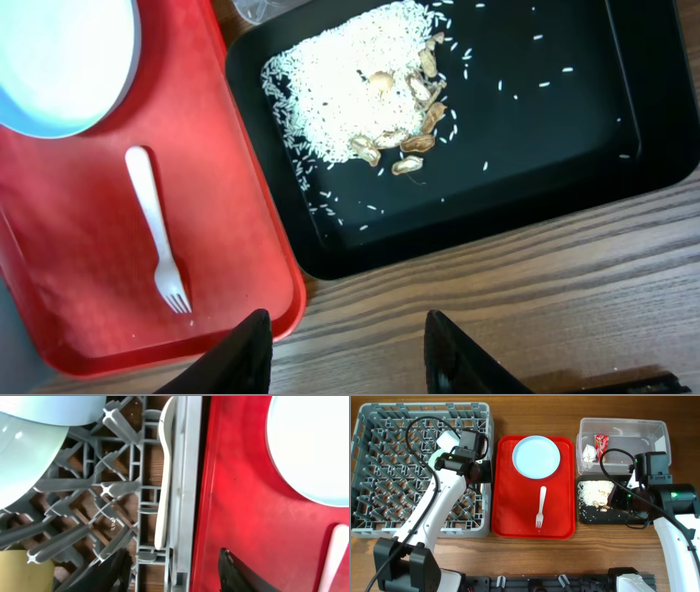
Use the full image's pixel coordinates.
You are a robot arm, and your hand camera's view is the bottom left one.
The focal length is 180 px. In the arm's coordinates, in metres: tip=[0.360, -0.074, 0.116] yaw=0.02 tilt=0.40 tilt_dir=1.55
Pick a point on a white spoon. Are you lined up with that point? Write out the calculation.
White spoon: pixel (163, 489)
Spot straight below the gripper: (172, 537)
Offset right in the image ≈ -0.008 m
Offset up in the image ≈ 0.034 m
Image right, in the arm's axes = (cos(yaw), sin(yaw)) = (cos(0.02), sin(0.02)) = (1.000, 0.020)
Image up, in the arm's axes = (-sin(yaw), cos(yaw)) = (-0.020, 1.000)
Move = offset right × image right + offset up × image up = -0.008 × (1.000, 0.020) + 0.034 × (-0.020, 1.000) = (-0.009, 0.034) m
Goal = tip + move = (0.360, -0.074) + (-0.009, 0.034) = (0.351, -0.040) m
Length of the move = √((-0.009)² + 0.034²) = 0.035 m
Lined up (within 0.02 m)? 0.035 ≥ 0.02, so no
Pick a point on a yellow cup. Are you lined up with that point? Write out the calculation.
Yellow cup: pixel (21, 573)
Spot straight below the gripper: (172, 537)
Offset right in the image ≈ -0.131 m
Offset up in the image ≈ -0.039 m
Image right, in the arm's axes = (cos(yaw), sin(yaw)) = (cos(0.02), sin(0.02)) = (1.000, 0.020)
Image up, in the arm's axes = (-sin(yaw), cos(yaw)) = (-0.020, 1.000)
Move = offset right × image right + offset up × image up = -0.131 × (1.000, 0.020) + (-0.039) × (-0.020, 1.000) = (-0.130, -0.042) m
Goal = tip + move = (0.360, -0.074) + (-0.130, -0.042) = (0.230, -0.116) m
Length of the move = √((-0.130)² + (-0.042)²) = 0.137 m
Lined up (within 0.02 m)? 0.137 ≥ 0.02, so no
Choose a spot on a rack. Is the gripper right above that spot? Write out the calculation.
Rack: pixel (182, 478)
Spot straight below the gripper: (172, 537)
Offset right in the image ≈ 0.006 m
Offset up in the image ≈ 0.044 m
Image right, in the arm's axes = (cos(yaw), sin(yaw)) = (cos(0.02), sin(0.02)) = (1.000, 0.020)
Image up, in the arm's axes = (-sin(yaw), cos(yaw)) = (-0.020, 1.000)
Move = offset right × image right + offset up × image up = 0.006 × (1.000, 0.020) + 0.044 × (-0.020, 1.000) = (0.005, 0.044) m
Goal = tip + move = (0.360, -0.074) + (0.005, 0.044) = (0.365, -0.030) m
Length of the move = √(0.005² + 0.044²) = 0.044 m
Lined up (within 0.02 m)? 0.044 ≥ 0.02, so no
